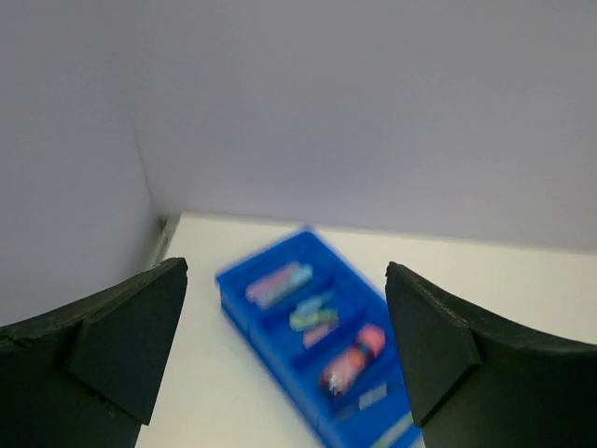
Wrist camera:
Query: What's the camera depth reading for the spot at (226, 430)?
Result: 0.50 m.
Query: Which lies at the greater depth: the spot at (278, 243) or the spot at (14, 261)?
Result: The spot at (278, 243).
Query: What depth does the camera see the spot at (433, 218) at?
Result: 0.75 m.
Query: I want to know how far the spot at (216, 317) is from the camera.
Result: 0.61 m.
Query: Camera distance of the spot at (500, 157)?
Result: 0.64 m.
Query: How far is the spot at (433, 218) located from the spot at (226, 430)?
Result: 0.54 m.
